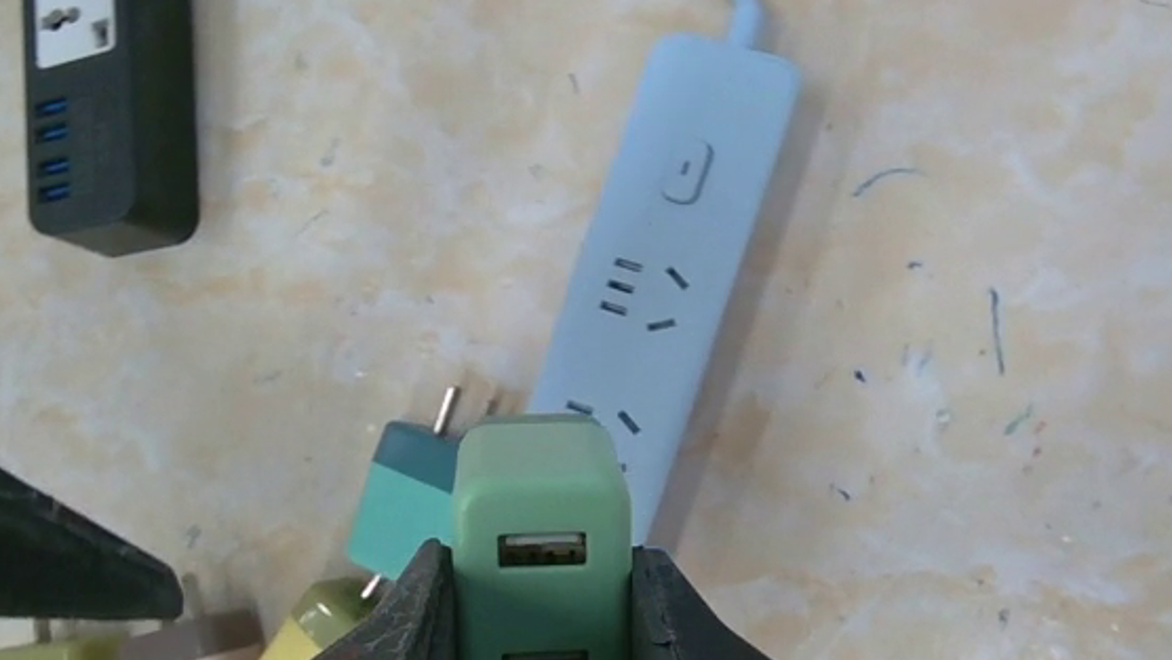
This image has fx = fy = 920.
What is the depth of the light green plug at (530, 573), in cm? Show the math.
Real span ≈ 2.4 cm
Opposite edges: (456, 573), (629, 573)
Apparent span = 629 - 456 = 173 px
Distance from the camera = focal length × real span / apparent span = 920 × 2.4 / 173 = 12.8 cm
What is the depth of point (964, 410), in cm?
25.5
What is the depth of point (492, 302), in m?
0.299
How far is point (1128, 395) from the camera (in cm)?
24.3
